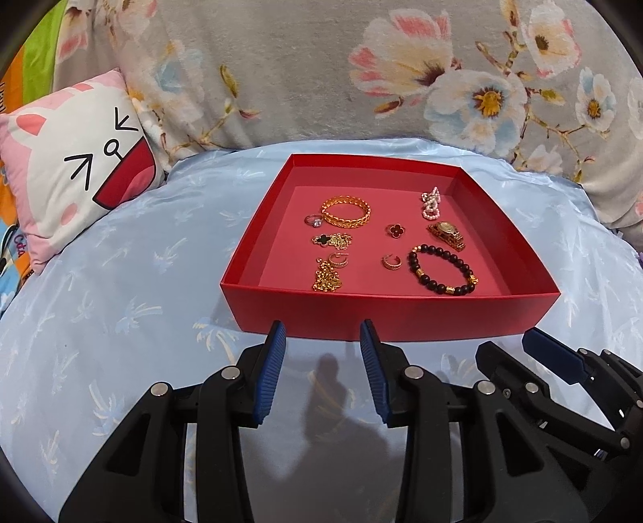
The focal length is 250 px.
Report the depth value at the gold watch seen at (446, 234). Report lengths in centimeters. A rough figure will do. 23
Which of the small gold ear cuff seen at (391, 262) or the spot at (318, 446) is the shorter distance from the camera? spot at (318, 446)
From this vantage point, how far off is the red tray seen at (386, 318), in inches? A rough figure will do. 5
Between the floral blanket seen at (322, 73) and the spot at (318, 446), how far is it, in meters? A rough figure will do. 0.47
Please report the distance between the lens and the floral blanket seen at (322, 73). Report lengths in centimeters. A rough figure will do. 33
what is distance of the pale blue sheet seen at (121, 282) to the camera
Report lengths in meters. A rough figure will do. 0.20
